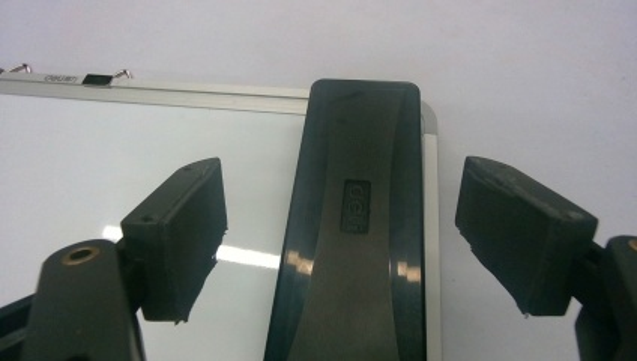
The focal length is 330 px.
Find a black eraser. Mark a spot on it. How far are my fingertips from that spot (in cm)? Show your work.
Where the fingertips would meet: at (343, 199), depth ≈ 11.2 cm
Black eraser: at (353, 226), depth ≈ 11.9 cm
Ahead = object depth - fingertip depth = 11.9 - 11.2 = 0.7 cm
Right of the fingertips ≈ 0.4 cm
Down from the fingertips ≈ 1.0 cm
Total distance = sqrt(ahead^2 + right^2 + down^2) = sqrt(0.7^2 + 0.4^2 + 1.0^2) = 1.3 cm
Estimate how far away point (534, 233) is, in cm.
7.2
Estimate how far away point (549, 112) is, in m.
0.18
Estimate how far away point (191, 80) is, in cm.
21.0
